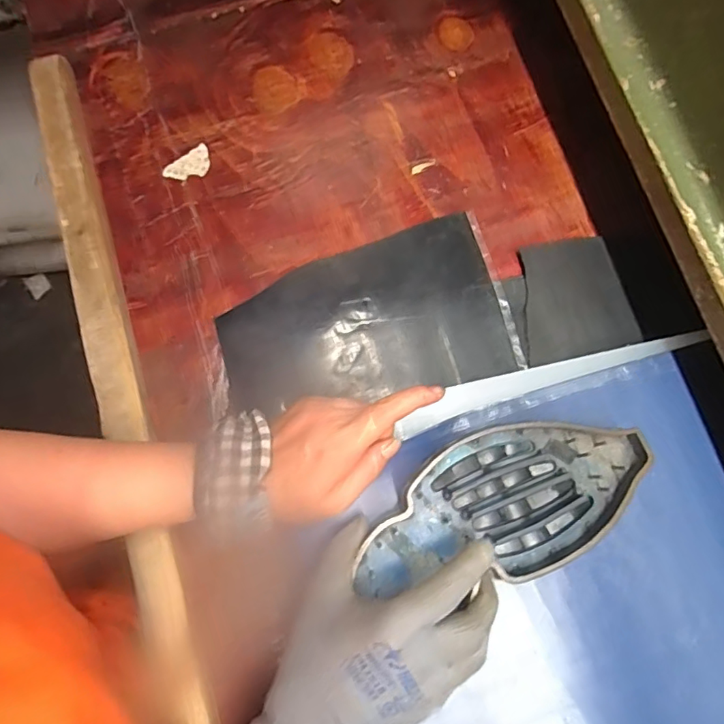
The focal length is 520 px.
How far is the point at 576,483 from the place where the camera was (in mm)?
367

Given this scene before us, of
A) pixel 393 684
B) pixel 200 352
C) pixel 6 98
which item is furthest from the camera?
pixel 6 98

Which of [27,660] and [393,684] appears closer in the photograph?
[27,660]

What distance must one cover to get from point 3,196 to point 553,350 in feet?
3.971

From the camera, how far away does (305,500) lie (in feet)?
1.105

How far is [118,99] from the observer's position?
0.491 metres

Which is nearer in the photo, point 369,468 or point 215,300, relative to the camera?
point 369,468

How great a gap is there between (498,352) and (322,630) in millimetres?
252

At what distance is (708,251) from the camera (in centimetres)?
34.5

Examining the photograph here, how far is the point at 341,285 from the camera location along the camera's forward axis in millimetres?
450

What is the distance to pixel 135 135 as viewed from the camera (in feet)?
1.588

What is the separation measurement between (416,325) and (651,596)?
26.3 centimetres

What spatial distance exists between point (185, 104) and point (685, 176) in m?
0.428

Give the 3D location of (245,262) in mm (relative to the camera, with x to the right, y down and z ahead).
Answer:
(-102, -87, 455)

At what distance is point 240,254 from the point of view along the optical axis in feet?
1.495

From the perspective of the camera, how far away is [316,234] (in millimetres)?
460

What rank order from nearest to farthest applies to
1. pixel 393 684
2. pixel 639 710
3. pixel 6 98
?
pixel 393 684
pixel 639 710
pixel 6 98

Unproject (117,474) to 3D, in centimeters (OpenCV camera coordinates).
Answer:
(-15.9, 7.3, 33.8)

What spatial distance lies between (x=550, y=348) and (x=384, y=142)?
0.242m

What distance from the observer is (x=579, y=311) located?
43.9 centimetres

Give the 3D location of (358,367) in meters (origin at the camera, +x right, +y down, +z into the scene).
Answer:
(-0.003, 0.004, 0.428)

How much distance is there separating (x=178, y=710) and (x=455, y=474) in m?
0.248
